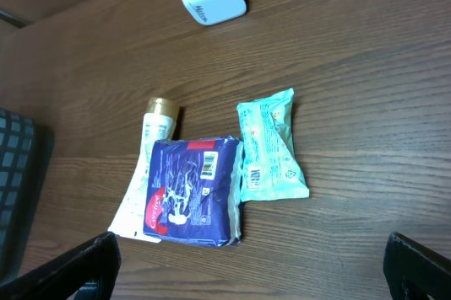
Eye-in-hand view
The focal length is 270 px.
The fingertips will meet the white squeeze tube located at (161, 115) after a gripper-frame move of 130 mm left, 51 mm down and 307 mm forward.
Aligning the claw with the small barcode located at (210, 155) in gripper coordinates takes 47 mm left and 72 mm down.
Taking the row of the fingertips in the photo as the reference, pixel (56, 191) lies above it.
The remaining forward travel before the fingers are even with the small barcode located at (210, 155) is 217 mm.
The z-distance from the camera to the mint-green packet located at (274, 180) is 319 mm.
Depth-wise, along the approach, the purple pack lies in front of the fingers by 191 mm.
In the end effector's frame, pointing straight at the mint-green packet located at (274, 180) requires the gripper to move down.
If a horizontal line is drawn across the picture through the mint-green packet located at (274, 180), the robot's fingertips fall below it.
